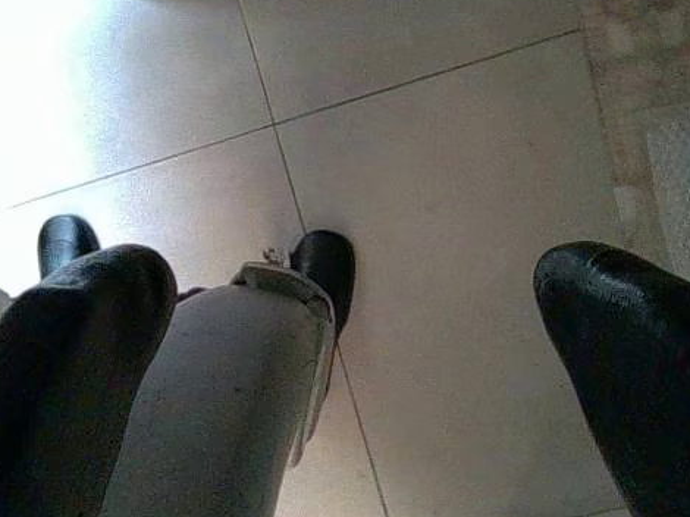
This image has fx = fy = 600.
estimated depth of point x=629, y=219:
615 mm
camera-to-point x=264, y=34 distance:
603 mm
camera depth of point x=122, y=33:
610 mm
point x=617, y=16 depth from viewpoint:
598 mm
